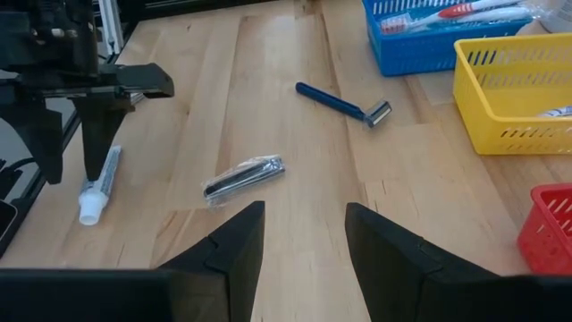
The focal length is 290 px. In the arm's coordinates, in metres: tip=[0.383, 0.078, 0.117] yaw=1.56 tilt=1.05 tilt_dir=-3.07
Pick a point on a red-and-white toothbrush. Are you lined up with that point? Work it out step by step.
Red-and-white toothbrush: pixel (396, 25)
Going straight down, the gripper lands at: (323, 301)
Error right in the image ~ 0.111 m
Error up in the image ~ 0.285 m
Image right, in the arm's axes = (cos(yaw), sin(yaw)) = (cos(1.56), sin(1.56)) = (0.011, 1.000)
Image up, in the arm's axes = (-sin(yaw), cos(yaw)) = (-1.000, 0.011)
Move = error right * image right + error up * image up = 0.111 * (0.011, 1.000) + 0.285 * (-1.000, 0.011) = (-0.284, 0.114) m
Target = tip + move = (0.383, 0.078) + (-0.284, 0.114) = (0.099, 0.192) m
Length of the move = sqrt((-0.284)**2 + 0.114**2) = 0.306 m
Lined up (within 0.02 m)? 0.306 >= 0.02, so no
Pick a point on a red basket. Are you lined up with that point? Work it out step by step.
Red basket: pixel (545, 244)
Going straight down, the gripper lands at: (323, 301)
Error right in the image ~ 0.141 m
Error up in the image ~ 0.021 m
Image right, in the arm's axes = (cos(yaw), sin(yaw)) = (cos(1.56), sin(1.56)) = (0.011, 1.000)
Image up, in the arm's axes = (-sin(yaw), cos(yaw)) = (-1.000, 0.011)
Move = error right * image right + error up * image up = 0.141 * (0.011, 1.000) + 0.021 * (-1.000, 0.011) = (-0.019, 0.141) m
Target = tip + move = (0.383, 0.078) + (-0.019, 0.141) = (0.364, 0.219) m
Length of the move = sqrt((-0.019)**2 + 0.141**2) = 0.142 m
Lined up (within 0.02 m)? 0.142 >= 0.02, so no
